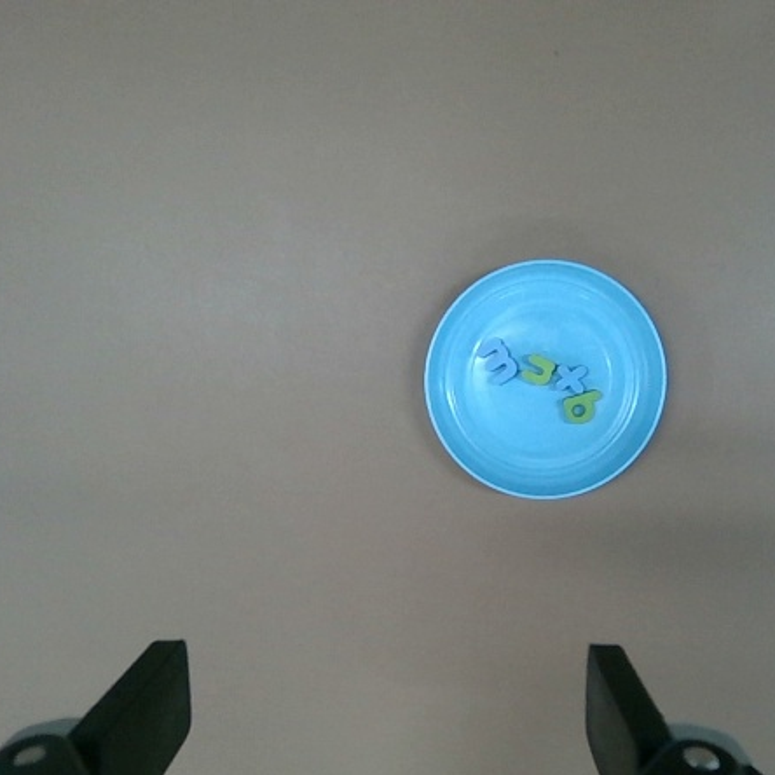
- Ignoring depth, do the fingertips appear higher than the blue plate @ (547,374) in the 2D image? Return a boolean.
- False
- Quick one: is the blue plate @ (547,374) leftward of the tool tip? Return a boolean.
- False
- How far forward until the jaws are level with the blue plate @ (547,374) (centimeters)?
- 42.2 cm
